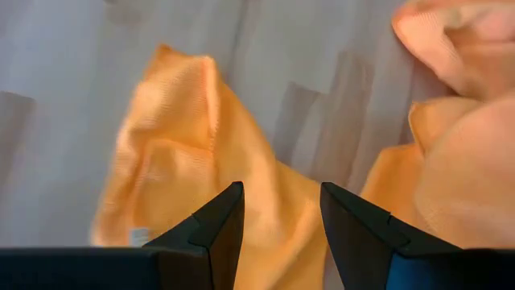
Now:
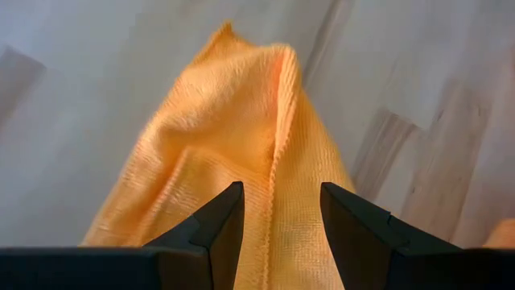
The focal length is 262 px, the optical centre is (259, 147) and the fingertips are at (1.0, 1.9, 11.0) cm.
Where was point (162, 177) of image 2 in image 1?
[137, 163]
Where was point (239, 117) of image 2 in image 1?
[183, 112]
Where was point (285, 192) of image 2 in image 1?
[223, 158]
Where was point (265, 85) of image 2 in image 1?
[196, 86]
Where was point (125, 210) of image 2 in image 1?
[118, 190]
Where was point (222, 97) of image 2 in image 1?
[168, 100]
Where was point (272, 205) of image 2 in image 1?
[216, 167]
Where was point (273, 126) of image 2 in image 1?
[207, 115]
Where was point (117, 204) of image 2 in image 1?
[112, 187]
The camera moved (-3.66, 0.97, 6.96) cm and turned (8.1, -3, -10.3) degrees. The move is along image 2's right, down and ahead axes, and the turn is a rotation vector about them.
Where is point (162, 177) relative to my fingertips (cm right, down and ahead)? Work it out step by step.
In image 1: (137, 163)
Lens distortion: small
Without the rotation = (137, 163) rotated by (-8.1, 3, 10.3) degrees = (148, 179)
Parallax in x = 148 - 162 = -14 px
Pixels from centre = 148 - 259 = -111 px
Depth = (focal length × move right - pixels from centre × move ahead) / parallax = (262 × (-3.66) - (-111) × 6.96) / (-14) = (-958.92 - (-772.56)) / (-14) = -186.36 / (-14) = 13.3 cm
Right of the camera = (x - centre x) × depth / focal length = (162 - 259) × 13.3 / 262 = -4.9 cm
Down from the camera = (y - centre y) × depth / focal length = (177 - 147) × 13.3 / 262 = 1.5 cm
Offset = (right, down, depth) - fingertips = (-4.9, 1.5, 13.3) - (1.0, 1.9, 11.0) = (-5.9, -0.4, 2.3) cm
If I closed now, would that point be between the fingertips? no
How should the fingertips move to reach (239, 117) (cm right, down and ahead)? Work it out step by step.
In image 1: (183, 112)
Lens distortion: small
Without the rotation = (183, 112) rotated by (-8.1, 3, 10.3) degrees = (202, 138)
Parallax in x = 202 - 239 = -37 px
Pixels from centre = 202 - 259 = -57 px
Depth = (focal length × move right - pixels from centre × move ahead) / parallax = (262 × (-3.66) - (-57) × 6.96) / (-37) = (-958.92 - (-396.72)) / (-37) = -562.2 / (-37) = 15.2 cm
Right of the camera = (x - centre x) × depth / focal length = (239 - 259) × 15.2 / 262 = -1.2 cm
Down from the camera = (y - centre y) × depth / focal length = (117 - 147) × 15.2 / 262 = -1.7 cm
Offset = (right, down, depth) - fingertips = (-1.2, -1.7, 15.2) - (1.0, 1.9, 11.0) = (-2.2, -3.6, 4.2) cm
If I closed now, would that point be between the fingertips? no
